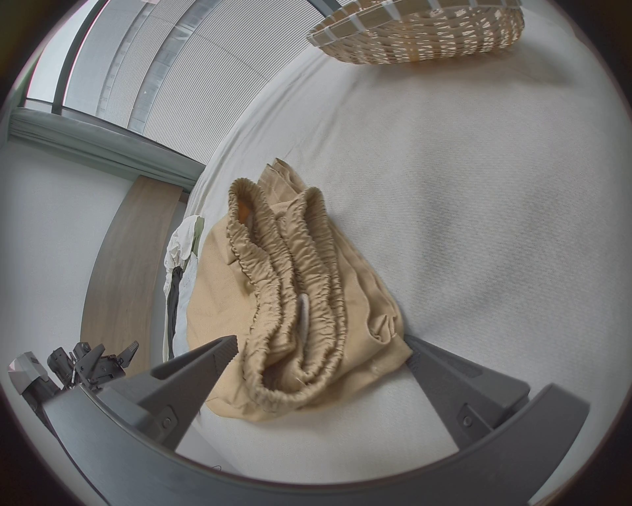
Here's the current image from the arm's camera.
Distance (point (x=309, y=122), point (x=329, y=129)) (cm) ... 6
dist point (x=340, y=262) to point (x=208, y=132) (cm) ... 141
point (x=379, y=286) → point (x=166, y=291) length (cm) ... 72
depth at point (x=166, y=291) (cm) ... 50
